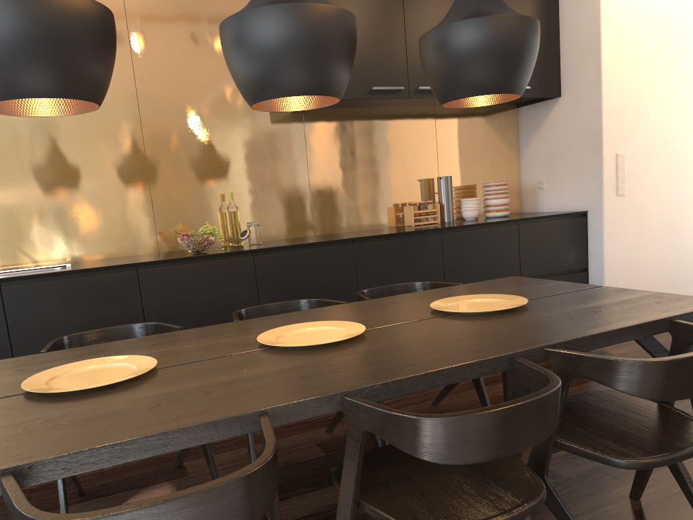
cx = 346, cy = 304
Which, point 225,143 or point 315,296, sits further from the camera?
point 225,143

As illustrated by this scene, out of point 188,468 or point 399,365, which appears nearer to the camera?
point 399,365

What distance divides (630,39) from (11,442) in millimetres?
4491

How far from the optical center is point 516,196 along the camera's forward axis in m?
4.96

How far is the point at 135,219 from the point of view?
12.3 feet

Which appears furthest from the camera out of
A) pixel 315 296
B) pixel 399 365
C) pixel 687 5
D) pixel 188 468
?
pixel 687 5

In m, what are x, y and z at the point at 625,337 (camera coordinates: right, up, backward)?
(0.81, -0.09, -1.74)

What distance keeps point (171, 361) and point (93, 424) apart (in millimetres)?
517

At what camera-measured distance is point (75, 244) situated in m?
3.61

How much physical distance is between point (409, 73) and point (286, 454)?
2.57 meters

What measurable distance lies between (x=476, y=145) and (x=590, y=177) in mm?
911

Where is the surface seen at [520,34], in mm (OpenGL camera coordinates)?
(556, 861, -1908)

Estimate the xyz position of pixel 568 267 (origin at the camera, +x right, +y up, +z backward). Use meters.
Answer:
(1.62, 0.27, -4.36)

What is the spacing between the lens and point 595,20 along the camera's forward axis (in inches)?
160

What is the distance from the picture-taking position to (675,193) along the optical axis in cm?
453

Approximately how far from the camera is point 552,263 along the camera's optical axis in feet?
14.1

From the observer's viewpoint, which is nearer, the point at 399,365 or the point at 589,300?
the point at 399,365

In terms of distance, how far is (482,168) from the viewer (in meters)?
4.79

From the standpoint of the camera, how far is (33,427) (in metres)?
1.31

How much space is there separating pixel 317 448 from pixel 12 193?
7.60ft

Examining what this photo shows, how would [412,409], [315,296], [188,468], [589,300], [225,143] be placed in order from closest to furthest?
[589,300]
[188,468]
[412,409]
[315,296]
[225,143]

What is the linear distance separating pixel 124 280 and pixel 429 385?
2134mm

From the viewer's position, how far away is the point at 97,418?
134 centimetres
